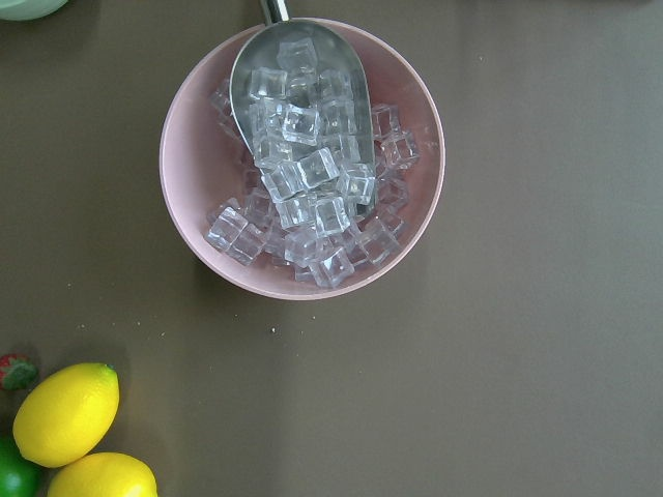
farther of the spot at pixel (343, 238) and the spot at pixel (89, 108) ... The spot at pixel (89, 108).
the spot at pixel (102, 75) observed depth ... 17.5 in.
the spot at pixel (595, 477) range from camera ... 15.7 in.
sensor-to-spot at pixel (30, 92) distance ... 17.5 in.
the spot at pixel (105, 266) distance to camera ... 16.9 in.
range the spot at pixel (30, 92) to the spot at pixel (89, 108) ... 2.3 in.
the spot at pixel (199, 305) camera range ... 16.7 in.
